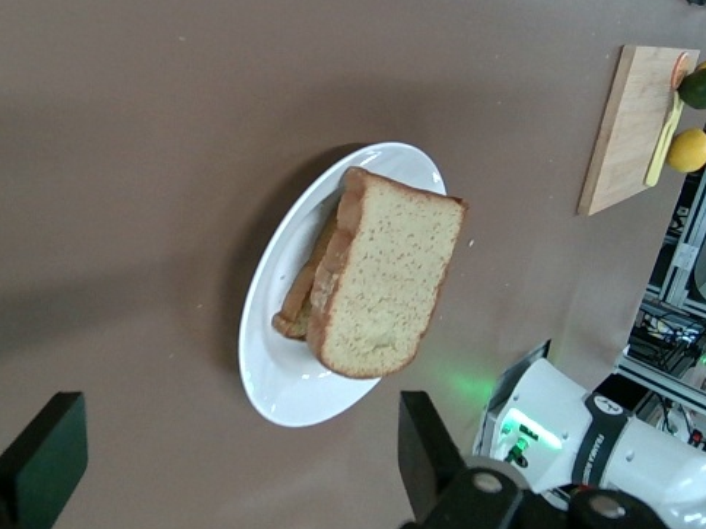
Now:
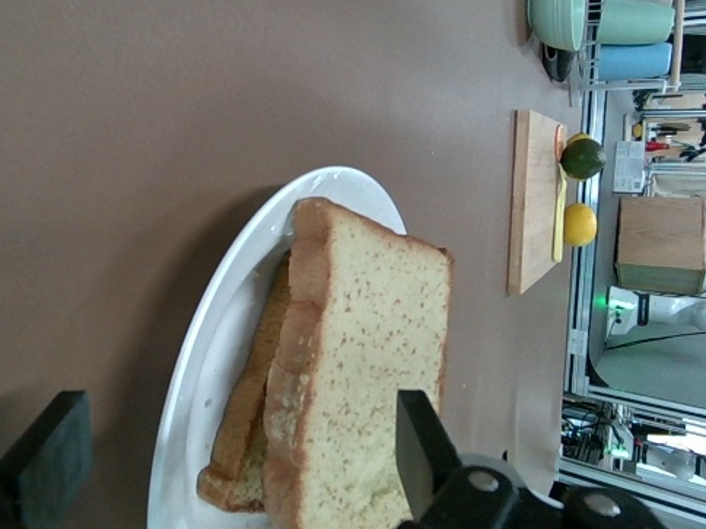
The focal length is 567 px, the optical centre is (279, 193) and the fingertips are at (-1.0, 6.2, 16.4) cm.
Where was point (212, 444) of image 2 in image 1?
[283, 300]
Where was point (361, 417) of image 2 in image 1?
[371, 302]
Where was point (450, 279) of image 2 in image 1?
[462, 220]
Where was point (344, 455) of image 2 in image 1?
[357, 321]
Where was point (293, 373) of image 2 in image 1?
[330, 272]
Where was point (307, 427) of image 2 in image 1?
[333, 303]
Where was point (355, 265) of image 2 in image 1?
[381, 212]
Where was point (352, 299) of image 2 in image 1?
[375, 233]
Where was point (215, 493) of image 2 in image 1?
[280, 327]
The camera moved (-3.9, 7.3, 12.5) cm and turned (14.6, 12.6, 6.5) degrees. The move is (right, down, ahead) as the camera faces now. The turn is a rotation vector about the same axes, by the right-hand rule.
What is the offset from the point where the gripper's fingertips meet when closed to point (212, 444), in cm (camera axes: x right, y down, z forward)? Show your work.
In image 1: (283, 300)
Lens distortion: small
With the camera's turn undone = (283, 300) rotated by (-14.6, -12.6, -6.5) degrees = (173, 472)
Shift in x = 173 - 212 = -39 px
Pixels from centre = 173 - 279 = -106 px
Depth = (focal length * move right - pixels from centre * move ahead) / shift = (567 * (-3.9) - (-106) * 12.5) / (-39) = (-2211.3 - (-1325)) / (-39) = -886.3 / (-39) = 22.7 cm
Right of the camera = (x - centre x) * depth / focal length = (212 - 279) * 22.7 / 567 = -2.7 cm
Down from the camera = (y - centre y) * depth / focal length = (444 - 193) * 22.7 / 567 = 10.0 cm
From the fingertips = (right, down, depth) - fingertips = (-2.7, 10.0, 22.7) - (-1.0, 6.2, 16.4) = (-1.7, 3.8, 6.3) cm
Would closing now pinch that exact spot? no
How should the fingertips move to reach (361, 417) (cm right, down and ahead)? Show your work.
In image 1: (371, 302)
Lens distortion: small
With the camera's turn undone = (371, 302) rotated by (-14.6, -12.6, -6.5) degrees = (269, 455)
Shift in x = 269 - 361 = -92 px
Pixels from centre = 269 - 279 = -10 px
Depth = (focal length * move right - pixels from centre * move ahead) / shift = (567 * (-3.9) - (-10) * 12.5) / (-92) = (-2211.3 - (-125)) / (-92) = -2086.3 / (-92) = 22.7 cm
Right of the camera = (x - centre x) * depth / focal length = (361 - 279) * 22.7 / 567 = 3.3 cm
Down from the camera = (y - centre y) * depth / focal length = (417 - 193) * 22.7 / 567 = 9.0 cm
From the fingertips = (right, down, depth) - fingertips = (3.3, 9.0, 22.7) - (-1.0, 6.2, 16.4) = (4.3, 2.8, 6.3) cm
Would closing now pinch that exact spot? no
